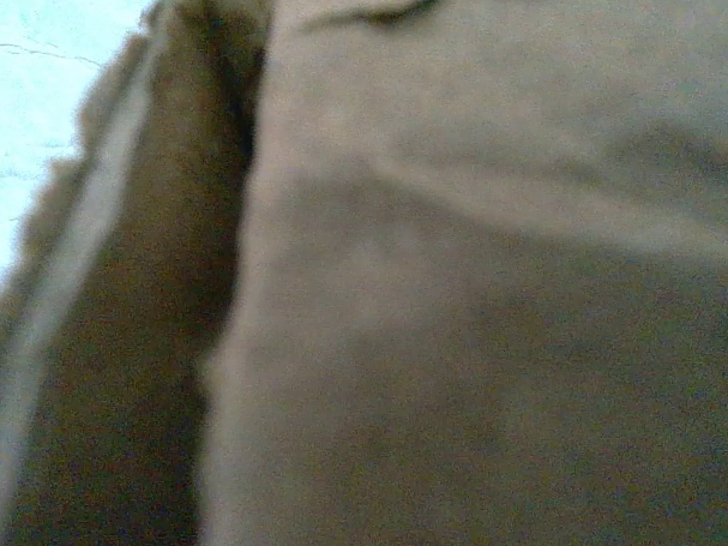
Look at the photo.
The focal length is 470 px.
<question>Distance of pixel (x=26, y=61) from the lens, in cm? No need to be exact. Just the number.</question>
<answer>22</answer>
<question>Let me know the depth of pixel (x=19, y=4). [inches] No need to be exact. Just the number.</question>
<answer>9</answer>
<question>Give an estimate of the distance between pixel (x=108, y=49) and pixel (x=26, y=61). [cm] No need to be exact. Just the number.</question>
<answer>4</answer>
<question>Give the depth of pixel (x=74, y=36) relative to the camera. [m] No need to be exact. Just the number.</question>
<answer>0.22</answer>
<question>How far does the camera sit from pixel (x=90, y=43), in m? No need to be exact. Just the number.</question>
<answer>0.22</answer>
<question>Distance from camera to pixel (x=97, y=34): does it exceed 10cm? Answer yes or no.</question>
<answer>yes</answer>
